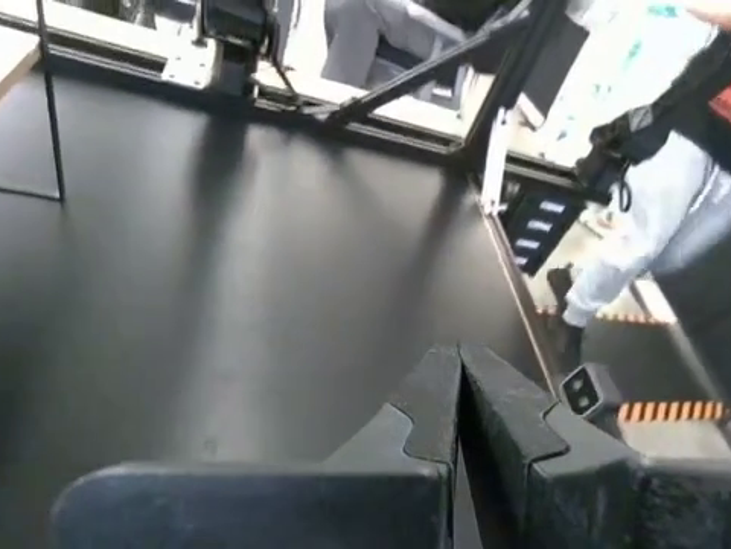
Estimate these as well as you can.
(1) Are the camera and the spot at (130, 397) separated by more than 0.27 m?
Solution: Yes.
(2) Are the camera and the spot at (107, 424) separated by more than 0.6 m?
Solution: No.
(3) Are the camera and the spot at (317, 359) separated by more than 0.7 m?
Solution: No.
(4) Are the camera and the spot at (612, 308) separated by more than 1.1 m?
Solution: Yes.
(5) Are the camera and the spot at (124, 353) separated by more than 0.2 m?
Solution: Yes.
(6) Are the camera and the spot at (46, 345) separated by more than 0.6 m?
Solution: No.
